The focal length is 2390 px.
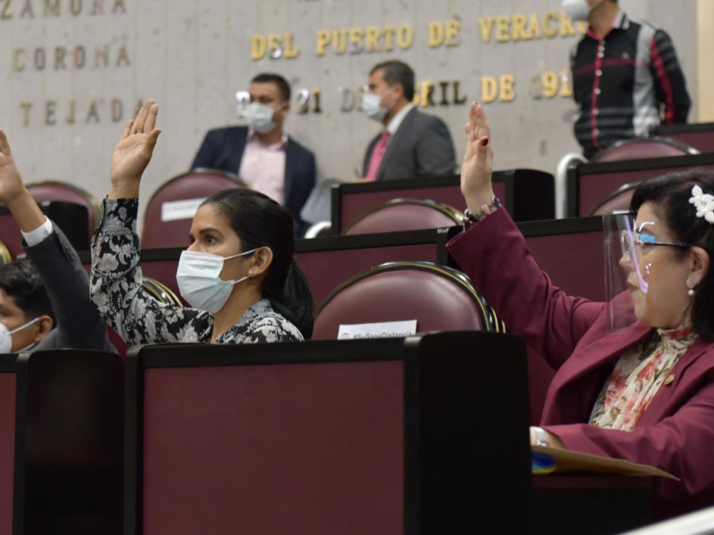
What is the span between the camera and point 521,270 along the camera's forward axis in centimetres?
438

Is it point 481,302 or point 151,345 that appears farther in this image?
point 481,302

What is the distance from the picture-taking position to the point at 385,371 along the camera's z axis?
9.67ft

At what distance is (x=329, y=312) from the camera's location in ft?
15.0

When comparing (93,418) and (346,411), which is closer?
(346,411)

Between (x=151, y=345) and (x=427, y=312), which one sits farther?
(x=427, y=312)

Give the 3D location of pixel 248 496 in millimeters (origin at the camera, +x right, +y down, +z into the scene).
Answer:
(-143, 301, 3155)

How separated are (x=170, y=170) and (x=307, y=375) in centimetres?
962

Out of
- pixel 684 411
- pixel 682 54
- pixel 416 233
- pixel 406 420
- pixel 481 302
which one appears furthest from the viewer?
pixel 682 54

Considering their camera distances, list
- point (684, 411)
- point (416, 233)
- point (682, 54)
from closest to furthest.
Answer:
point (684, 411) → point (416, 233) → point (682, 54)

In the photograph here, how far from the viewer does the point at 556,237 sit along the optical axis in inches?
204

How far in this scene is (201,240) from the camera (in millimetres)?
4904

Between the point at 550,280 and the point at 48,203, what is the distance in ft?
12.1

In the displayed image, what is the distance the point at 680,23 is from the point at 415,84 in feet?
4.38

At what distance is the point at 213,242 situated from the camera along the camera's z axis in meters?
4.87

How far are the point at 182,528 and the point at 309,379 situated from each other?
1.13 feet

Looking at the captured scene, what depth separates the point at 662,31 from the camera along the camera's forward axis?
9.78 metres

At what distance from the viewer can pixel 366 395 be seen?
297cm

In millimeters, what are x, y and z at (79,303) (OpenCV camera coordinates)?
(-612, 80, 5277)

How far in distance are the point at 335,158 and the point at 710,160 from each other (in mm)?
5425

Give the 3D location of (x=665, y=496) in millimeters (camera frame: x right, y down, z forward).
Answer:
(429, 319, 3329)

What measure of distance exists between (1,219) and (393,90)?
2767 mm

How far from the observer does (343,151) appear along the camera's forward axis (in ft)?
39.7
